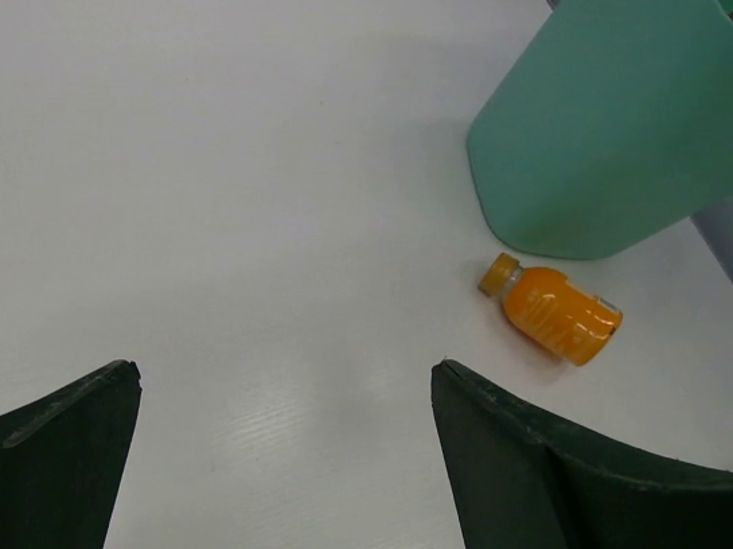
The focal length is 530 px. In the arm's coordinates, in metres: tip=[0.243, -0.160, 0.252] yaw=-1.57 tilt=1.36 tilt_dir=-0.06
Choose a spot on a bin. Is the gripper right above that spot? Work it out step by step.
Bin: at (612, 127)
Going straight down, the gripper lands at: (191, 486)
Gap right in the picture ~ 0.278 m
Gap up in the picture ~ 0.254 m
Picture right, in the arm's axes = (cos(yaw), sin(yaw)) = (cos(-1.57), sin(-1.57)) = (0.001, -1.000)
Picture up, in the arm's axes = (-sin(yaw), cos(yaw)) = (1.000, 0.001)
Move = gap right * picture right + gap up * picture up = 0.278 * (0.001, -1.000) + 0.254 * (1.000, 0.001) = (0.254, -0.278) m
Target = tip + move = (0.243, -0.160) + (0.254, -0.278) = (0.497, -0.438) m
Length of the move = sqrt(0.254**2 + (-0.278)**2) = 0.377 m
Lined up (within 0.02 m)? 0.377 >= 0.02, so no
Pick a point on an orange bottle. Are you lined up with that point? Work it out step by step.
Orange bottle: at (553, 311)
Going straight down, the gripper lands at: (191, 486)
Gap right in the picture ~ 0.290 m
Gap up in the picture ~ 0.150 m
Picture right, in the arm's axes = (cos(yaw), sin(yaw)) = (cos(-1.57), sin(-1.57)) = (0.001, -1.000)
Picture up, in the arm's axes = (-sin(yaw), cos(yaw)) = (1.000, 0.001)
Move = gap right * picture right + gap up * picture up = 0.290 * (0.001, -1.000) + 0.150 * (1.000, 0.001) = (0.150, -0.290) m
Target = tip + move = (0.243, -0.160) + (0.150, -0.290) = (0.393, -0.450) m
Length of the move = sqrt(0.150**2 + (-0.290)**2) = 0.326 m
Lined up (within 0.02 m)? 0.326 >= 0.02, so no
